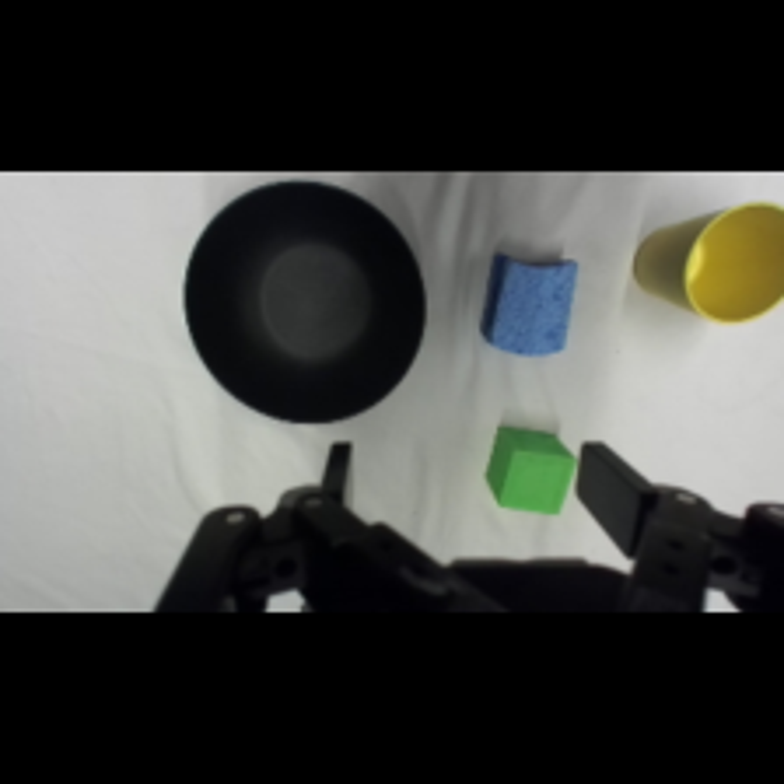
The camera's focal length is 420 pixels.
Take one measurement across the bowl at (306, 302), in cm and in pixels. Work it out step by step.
Actual span ≈ 17.9 cm
Opposite edges: (187, 302), (425, 302)
Span in pixels = 425 - 187 = 238 px
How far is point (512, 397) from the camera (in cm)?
39.4
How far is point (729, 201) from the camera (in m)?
0.35
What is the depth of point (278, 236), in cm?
34.2
